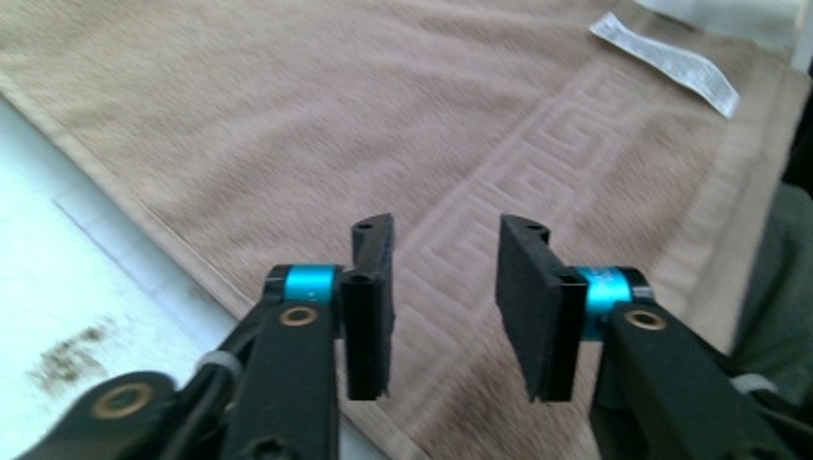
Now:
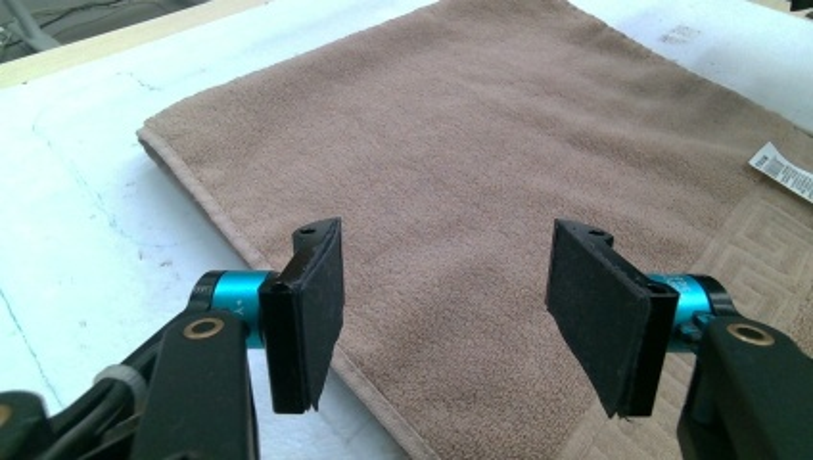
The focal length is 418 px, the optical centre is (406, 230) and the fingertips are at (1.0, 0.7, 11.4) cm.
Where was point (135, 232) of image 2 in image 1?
out of view
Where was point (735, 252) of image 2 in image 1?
[571, 105]
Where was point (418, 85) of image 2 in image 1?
out of view
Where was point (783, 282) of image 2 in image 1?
[611, 126]
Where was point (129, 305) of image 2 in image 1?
out of view
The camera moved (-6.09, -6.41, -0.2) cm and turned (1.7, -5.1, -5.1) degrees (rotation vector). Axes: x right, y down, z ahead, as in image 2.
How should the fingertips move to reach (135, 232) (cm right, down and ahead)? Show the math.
Same point in image 1: out of view, so can't triangulate
Estimated depth ≈ 21.5 cm
Right of the camera ≈ -14.1 cm
Down from the camera ≈ 0.1 cm
From the fingertips = (right, down, depth) − fingertips = (-14.1, 0.1, 21.5) − (1.0, 0.7, 11.4) = (-15.1, -0.6, 10.1) cm
Would the fingertips close on that exact spot? no
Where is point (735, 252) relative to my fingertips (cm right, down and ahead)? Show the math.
Same point in image 1: (571, 105)
Lens distortion: small
With the camera's turn undone = (571, 105) rotated by (-1.7, 5.1, 5.1) degrees = (625, 131)
Disparity in y = 131 − 252 = -121 px
Pixels from centre = 131 − 230 = -99 px
Depth = (focal length × move down − pixels from centre × move ahead) ÷ disparity = (418 × (-6.41) − (-99) × (-0.2)) ÷ (-121) = (-2679.38 − 19.8) ÷ (-121) = -2699.18 ÷ (-121) = 22.3 cm
Right of the camera ≈ 17.7 cm
Down from the camera ≈ 1.2 cm
From the fingertips = (right, down, depth) − fingertips = (17.7, 1.2, 22.3) − (1.0, 0.7, 11.4) = (16.7, 0.5, 10.9) cm
Would the fingertips close on that exact spot? no
